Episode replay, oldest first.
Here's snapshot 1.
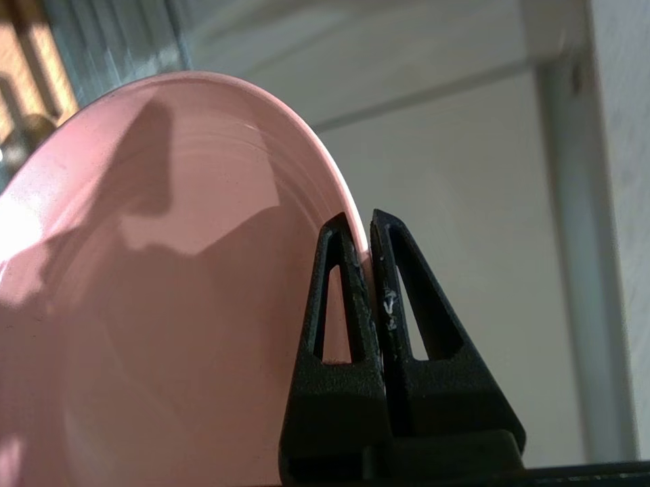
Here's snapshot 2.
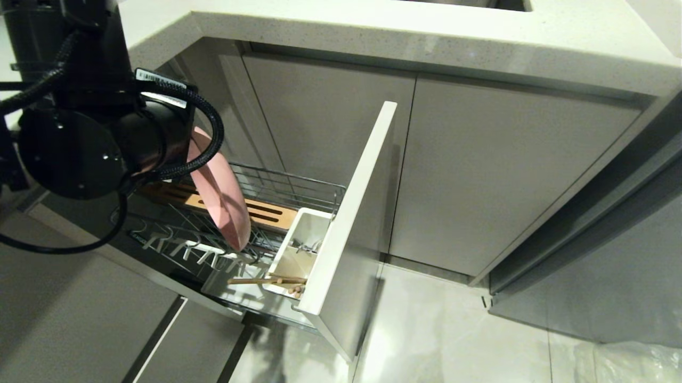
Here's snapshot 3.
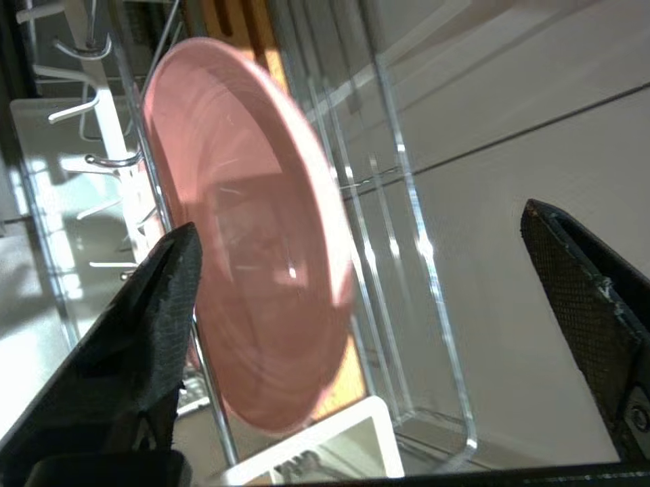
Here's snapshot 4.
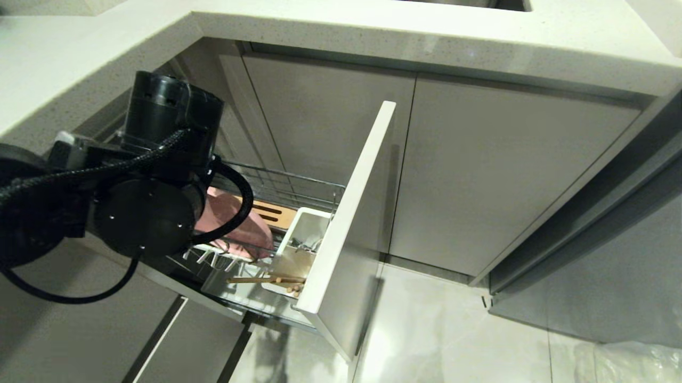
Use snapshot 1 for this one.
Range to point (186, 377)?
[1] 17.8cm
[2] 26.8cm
[1] 17.8cm
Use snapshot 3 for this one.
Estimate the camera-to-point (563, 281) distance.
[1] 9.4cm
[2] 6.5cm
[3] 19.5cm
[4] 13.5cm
[1] 9.4cm
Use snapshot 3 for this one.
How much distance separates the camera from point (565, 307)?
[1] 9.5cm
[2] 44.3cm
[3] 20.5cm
[1] 9.5cm
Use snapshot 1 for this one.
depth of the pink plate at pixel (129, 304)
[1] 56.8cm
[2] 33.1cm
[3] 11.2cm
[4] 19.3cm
[4] 19.3cm
